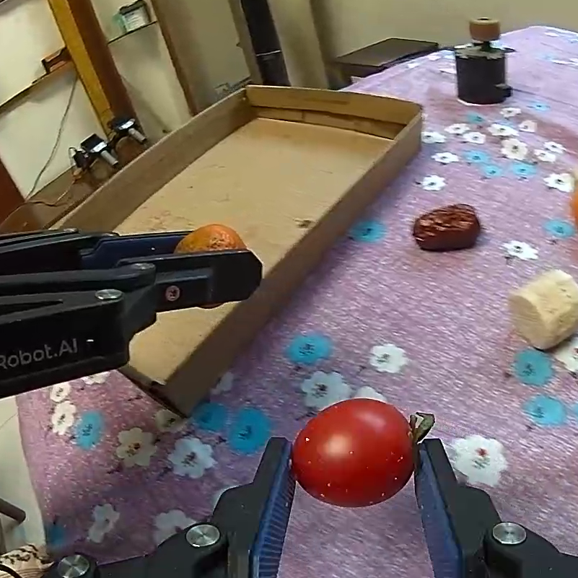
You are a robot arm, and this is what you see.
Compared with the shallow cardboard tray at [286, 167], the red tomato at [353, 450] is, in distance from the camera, closer.
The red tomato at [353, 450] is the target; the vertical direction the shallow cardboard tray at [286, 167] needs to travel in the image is down.
